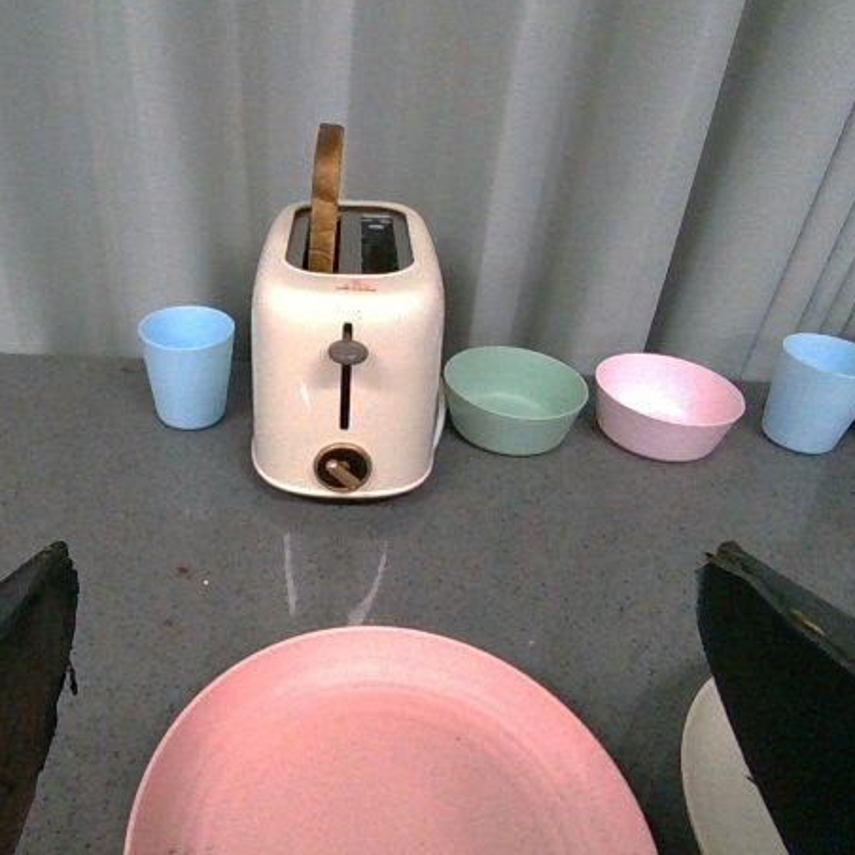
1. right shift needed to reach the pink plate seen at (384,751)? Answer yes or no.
Yes.
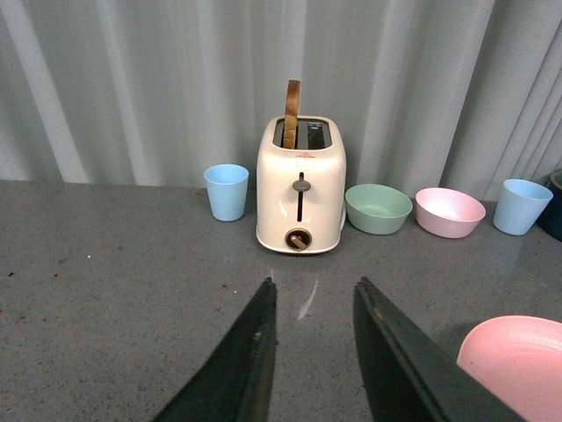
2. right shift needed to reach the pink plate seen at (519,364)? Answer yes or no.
Yes.
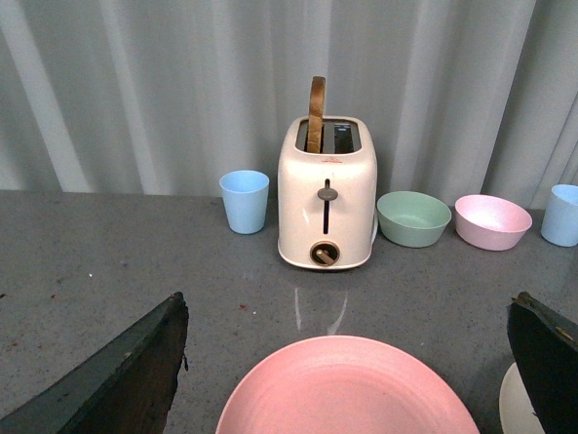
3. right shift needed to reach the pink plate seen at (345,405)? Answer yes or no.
Yes.
